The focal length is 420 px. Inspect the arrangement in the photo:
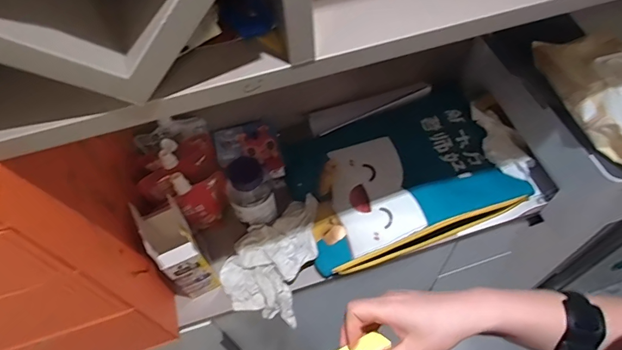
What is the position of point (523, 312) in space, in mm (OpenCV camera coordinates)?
(203, 131, 403)

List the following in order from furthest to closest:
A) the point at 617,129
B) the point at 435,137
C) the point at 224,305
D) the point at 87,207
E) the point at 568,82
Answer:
the point at 435,137 → the point at 224,305 → the point at 568,82 → the point at 617,129 → the point at 87,207

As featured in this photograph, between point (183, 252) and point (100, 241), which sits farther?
point (183, 252)

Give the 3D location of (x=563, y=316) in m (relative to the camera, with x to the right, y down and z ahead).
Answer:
(0.241, 0.135, 0.404)

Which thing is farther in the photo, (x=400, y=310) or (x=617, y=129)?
(x=617, y=129)

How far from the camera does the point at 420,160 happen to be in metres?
0.647

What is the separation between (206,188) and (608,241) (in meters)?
1.044

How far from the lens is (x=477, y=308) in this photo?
1.329ft

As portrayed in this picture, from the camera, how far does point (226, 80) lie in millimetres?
287

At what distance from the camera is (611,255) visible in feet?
3.664

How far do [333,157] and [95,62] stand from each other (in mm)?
446

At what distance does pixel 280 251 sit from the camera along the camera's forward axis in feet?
1.983

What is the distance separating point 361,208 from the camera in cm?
61.2

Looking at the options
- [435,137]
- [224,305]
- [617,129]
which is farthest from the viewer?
[435,137]

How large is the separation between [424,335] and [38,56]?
1.222ft

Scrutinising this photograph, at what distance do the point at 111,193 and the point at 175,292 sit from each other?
0.192 m

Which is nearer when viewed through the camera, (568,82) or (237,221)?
(568,82)

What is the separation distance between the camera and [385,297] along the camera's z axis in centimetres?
41.3

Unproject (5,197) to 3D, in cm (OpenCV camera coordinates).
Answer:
(-20.3, 1.5, 28.1)

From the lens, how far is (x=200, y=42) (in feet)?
0.948

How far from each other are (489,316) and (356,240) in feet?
0.740

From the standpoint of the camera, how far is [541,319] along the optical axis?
0.401 metres

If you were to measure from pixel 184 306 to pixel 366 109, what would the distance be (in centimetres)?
43.1
